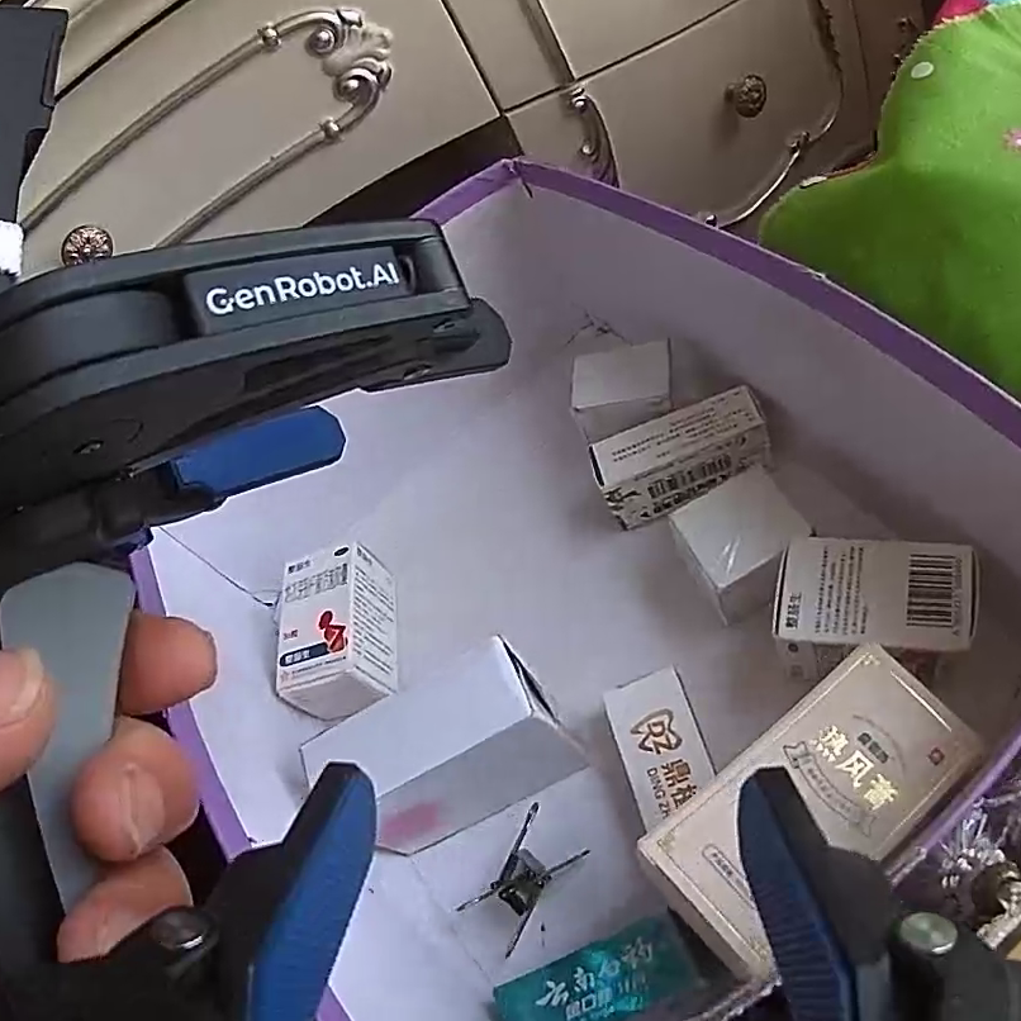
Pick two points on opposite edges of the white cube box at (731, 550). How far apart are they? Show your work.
Real span ≈ 4.6 cm
Edges: (694, 575), (796, 509)
Apparent span = √((796 − 694)² + (575 − 509)²) = 121 px
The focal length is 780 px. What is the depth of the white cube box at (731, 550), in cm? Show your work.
Depth = focal length × real span / apparent span = 780 × 4.6 / 121 = 29.7 cm
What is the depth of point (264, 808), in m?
0.24
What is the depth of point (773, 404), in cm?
30.3
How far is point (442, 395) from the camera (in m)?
0.39
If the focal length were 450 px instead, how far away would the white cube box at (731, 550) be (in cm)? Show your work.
Depth = focal length × real span / apparent span = 450 × 4.6 / 121 = 17.1 cm
